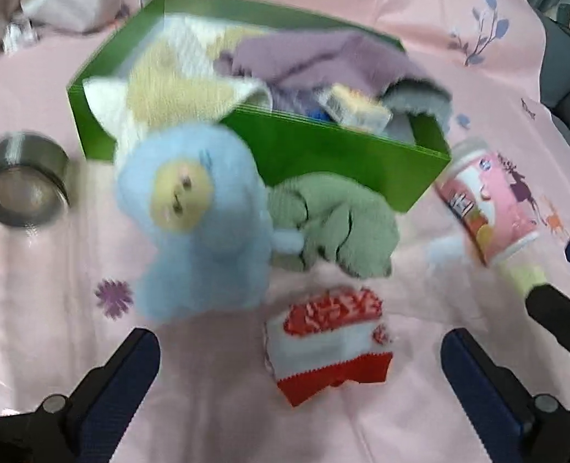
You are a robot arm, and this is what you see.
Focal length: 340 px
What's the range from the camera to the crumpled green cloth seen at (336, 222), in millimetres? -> Somewhere near 209 millimeters.
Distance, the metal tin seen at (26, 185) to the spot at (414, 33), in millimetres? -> 608 millimeters
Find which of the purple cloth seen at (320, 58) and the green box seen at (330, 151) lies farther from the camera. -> Farther: the purple cloth
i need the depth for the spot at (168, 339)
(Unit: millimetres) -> 178 millimeters, roughly.
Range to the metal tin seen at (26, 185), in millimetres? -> It's 164 millimeters away.
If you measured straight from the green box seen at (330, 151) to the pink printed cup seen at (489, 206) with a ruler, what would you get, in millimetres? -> About 146 millimeters, straight-line.
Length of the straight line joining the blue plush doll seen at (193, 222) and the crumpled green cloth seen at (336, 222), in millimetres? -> Looks like 102 millimeters.
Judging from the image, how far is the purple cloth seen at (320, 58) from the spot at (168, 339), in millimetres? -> 241 millimeters or so.
